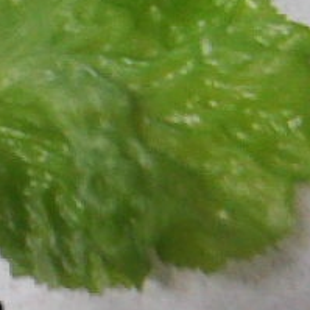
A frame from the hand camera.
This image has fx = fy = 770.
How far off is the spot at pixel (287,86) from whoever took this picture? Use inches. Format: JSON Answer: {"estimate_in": 7.4}
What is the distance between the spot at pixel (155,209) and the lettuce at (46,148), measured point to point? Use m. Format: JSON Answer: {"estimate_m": 0.030}
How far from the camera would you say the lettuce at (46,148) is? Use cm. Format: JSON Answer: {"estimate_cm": 18.4}
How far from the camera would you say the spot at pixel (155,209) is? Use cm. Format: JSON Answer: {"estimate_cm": 17.9}
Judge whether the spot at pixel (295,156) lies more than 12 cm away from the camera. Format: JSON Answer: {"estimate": true}
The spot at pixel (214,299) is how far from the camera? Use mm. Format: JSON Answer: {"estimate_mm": 194}
